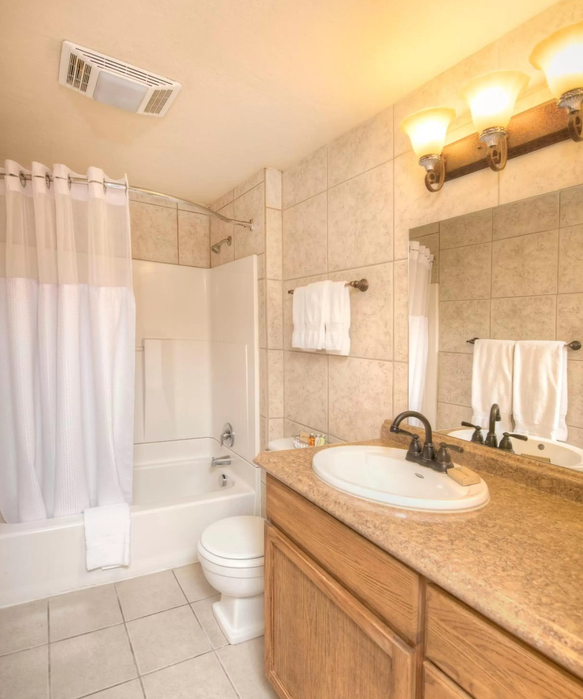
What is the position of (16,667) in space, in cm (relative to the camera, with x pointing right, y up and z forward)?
(-106, -122, 154)

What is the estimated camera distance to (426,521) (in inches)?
35.5

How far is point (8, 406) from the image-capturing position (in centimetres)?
193

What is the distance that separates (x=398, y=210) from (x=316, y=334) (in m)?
0.66

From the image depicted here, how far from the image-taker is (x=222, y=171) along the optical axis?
7.90 feet

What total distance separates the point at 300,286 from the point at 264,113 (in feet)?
2.75

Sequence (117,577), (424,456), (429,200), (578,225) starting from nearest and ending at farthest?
(578,225)
(424,456)
(429,200)
(117,577)

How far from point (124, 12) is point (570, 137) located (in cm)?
134

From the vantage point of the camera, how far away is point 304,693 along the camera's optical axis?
1.17 metres

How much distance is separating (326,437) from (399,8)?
1693 millimetres

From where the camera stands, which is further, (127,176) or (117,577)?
(127,176)

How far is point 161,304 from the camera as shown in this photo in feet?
9.54

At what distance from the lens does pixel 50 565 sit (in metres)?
1.92

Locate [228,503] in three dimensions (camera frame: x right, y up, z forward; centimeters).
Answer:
(-36, -89, 230)

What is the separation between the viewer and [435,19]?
1211mm

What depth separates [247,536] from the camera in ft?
5.94

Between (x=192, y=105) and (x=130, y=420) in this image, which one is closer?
(x=192, y=105)

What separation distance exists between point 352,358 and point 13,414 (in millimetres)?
1647

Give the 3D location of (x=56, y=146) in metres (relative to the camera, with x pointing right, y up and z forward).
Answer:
(-1.23, 1.06, 2.09)

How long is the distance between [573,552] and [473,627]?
273 millimetres

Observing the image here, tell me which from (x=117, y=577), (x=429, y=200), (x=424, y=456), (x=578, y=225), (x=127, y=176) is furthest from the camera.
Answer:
(x=127, y=176)

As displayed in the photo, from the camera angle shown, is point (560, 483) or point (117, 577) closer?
point (560, 483)

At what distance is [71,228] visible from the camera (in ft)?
6.38
